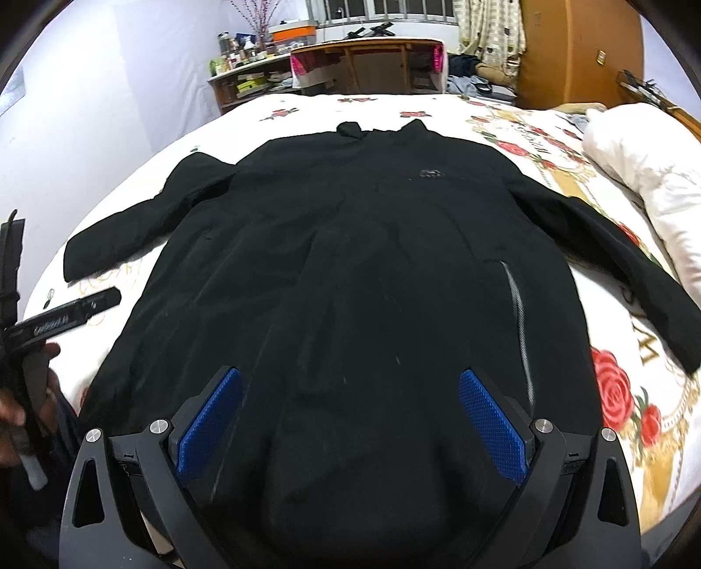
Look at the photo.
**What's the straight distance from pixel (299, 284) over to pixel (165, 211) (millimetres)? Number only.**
301

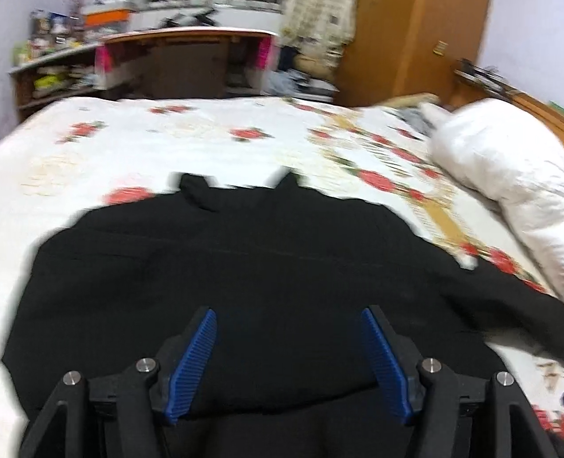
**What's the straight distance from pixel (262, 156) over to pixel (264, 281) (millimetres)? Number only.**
393

